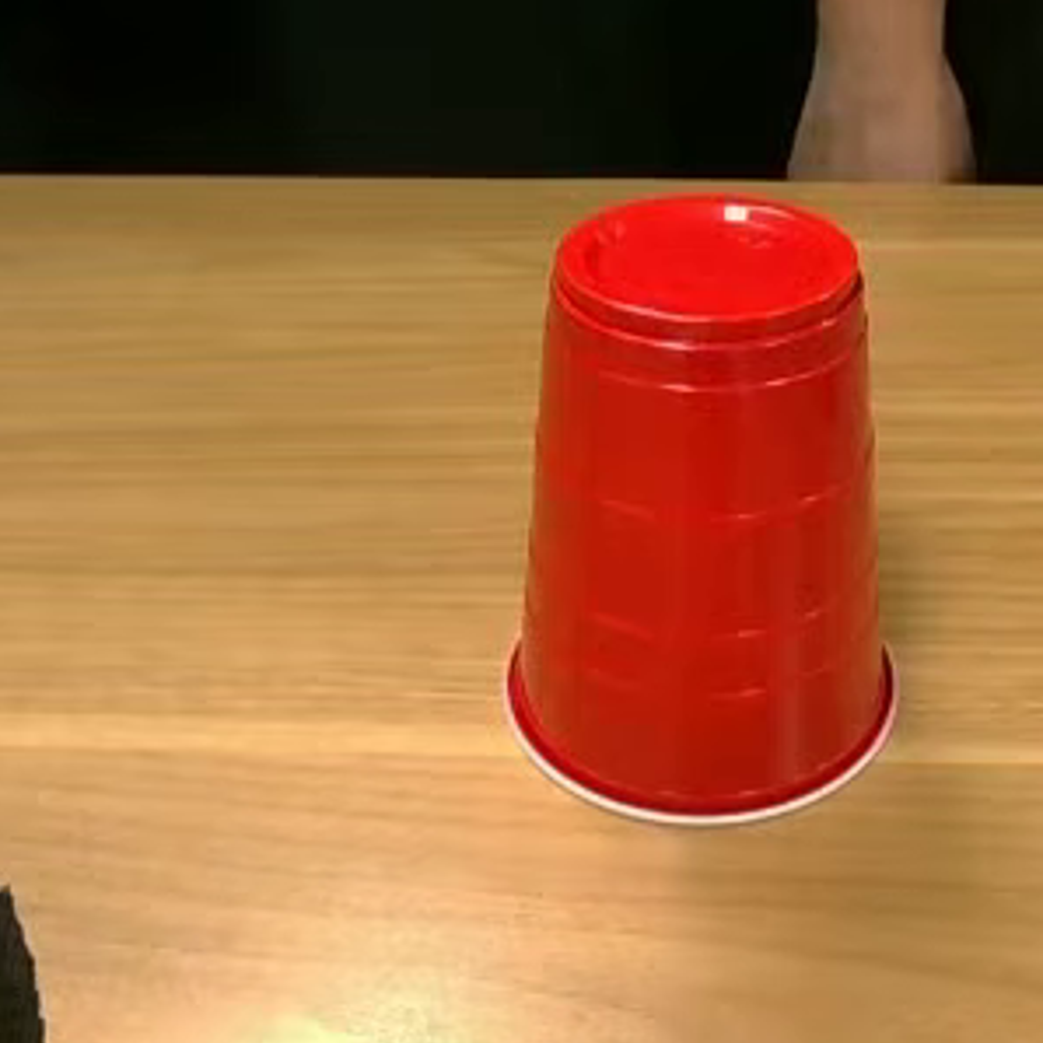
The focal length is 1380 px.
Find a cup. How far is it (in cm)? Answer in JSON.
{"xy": [698, 677], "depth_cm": 28.4}
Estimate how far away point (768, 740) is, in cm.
29.5
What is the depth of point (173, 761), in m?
0.316
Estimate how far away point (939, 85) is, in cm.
61.8
